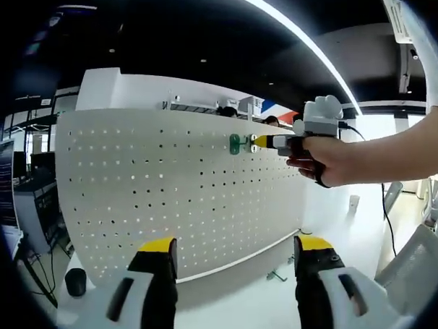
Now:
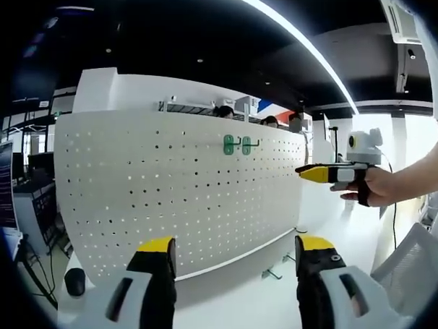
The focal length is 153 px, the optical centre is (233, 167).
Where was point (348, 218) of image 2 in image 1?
[351, 220]
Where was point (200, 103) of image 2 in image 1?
[204, 103]
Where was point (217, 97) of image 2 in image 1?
[221, 98]
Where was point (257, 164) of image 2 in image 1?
[263, 164]
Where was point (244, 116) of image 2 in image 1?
[248, 116]
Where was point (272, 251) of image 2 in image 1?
[276, 253]
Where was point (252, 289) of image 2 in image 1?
[257, 291]
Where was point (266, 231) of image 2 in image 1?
[271, 233]
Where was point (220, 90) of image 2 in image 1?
[224, 90]
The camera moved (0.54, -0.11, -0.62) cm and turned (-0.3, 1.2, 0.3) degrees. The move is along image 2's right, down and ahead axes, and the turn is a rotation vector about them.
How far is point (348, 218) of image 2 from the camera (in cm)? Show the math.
In image 1: (351, 220)
Lens distortion: too large to triangulate
Estimated depth: about 56.5 cm
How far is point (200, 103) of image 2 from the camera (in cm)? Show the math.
In image 1: (204, 103)
Lens distortion: too large to triangulate
Estimated depth: about 280.0 cm
